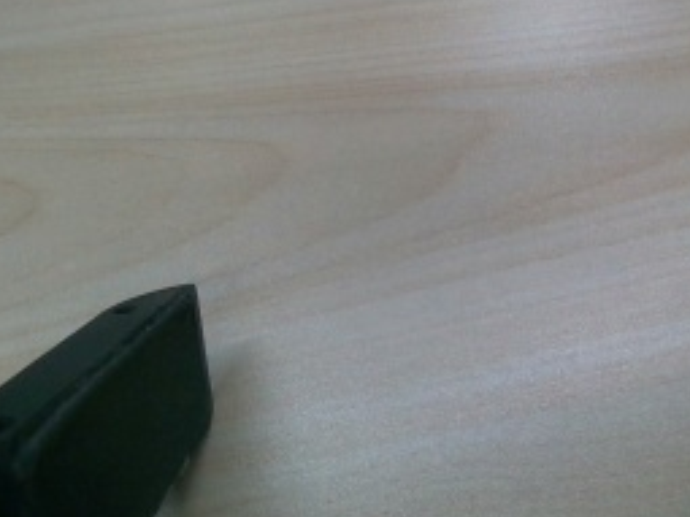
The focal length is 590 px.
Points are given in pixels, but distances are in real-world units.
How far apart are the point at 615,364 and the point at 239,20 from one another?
114 millimetres

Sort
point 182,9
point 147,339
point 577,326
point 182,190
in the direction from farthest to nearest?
point 182,9 > point 182,190 > point 577,326 > point 147,339

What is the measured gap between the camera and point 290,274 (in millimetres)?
112

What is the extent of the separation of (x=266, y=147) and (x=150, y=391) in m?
0.065

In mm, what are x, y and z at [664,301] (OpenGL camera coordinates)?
(58, -8, -99)

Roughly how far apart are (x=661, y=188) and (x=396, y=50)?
0.066 metres

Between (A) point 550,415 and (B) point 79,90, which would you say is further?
(B) point 79,90

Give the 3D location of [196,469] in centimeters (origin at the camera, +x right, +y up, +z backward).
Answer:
(-2.3, -3.4, -9.8)

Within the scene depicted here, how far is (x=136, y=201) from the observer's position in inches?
4.88

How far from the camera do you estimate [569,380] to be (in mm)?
95

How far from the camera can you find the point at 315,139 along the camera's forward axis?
12.6cm

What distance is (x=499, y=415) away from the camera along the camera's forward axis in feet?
0.309

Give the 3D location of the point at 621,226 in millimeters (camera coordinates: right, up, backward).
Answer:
(53, 6, -107)

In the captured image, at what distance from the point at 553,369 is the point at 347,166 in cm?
5.7

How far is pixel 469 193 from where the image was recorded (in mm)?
115

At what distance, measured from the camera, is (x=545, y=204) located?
0.365 feet

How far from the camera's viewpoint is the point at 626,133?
116 mm

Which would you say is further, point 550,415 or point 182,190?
point 182,190

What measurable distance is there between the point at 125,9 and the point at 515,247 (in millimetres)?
111

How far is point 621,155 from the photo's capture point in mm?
114

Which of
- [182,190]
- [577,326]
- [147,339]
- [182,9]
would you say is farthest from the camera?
[182,9]

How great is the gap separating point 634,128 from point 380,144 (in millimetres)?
54

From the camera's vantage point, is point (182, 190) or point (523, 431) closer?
point (523, 431)
